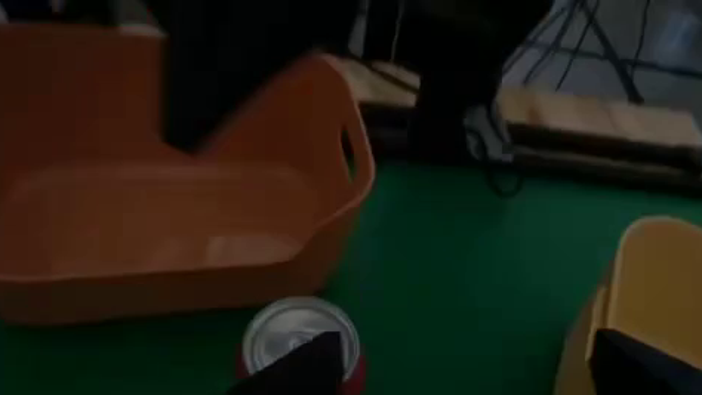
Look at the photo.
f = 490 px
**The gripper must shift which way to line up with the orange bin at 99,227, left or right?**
Left

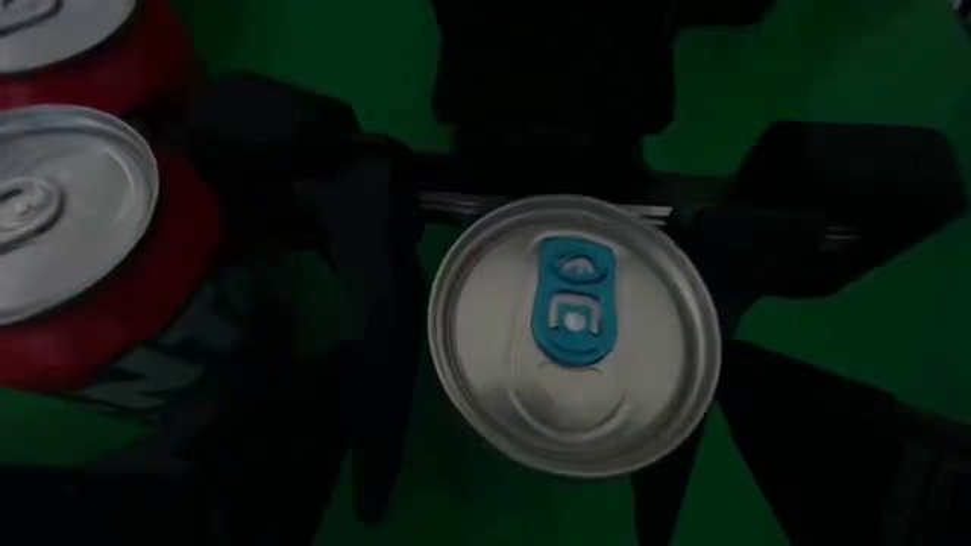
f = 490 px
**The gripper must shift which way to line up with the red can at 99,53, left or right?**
Left

